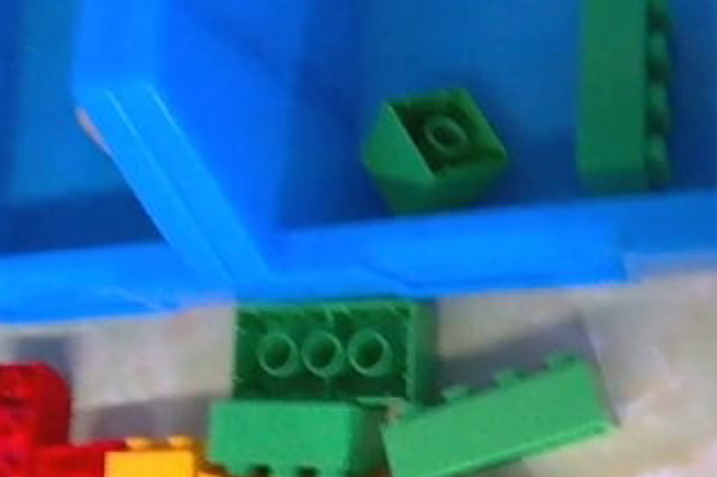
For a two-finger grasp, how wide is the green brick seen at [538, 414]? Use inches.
0.8 inches.
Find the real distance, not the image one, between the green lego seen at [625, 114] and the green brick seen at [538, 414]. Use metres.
0.088 metres.
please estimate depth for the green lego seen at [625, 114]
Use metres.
0.251 metres.
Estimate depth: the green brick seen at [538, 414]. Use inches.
9.8 inches.
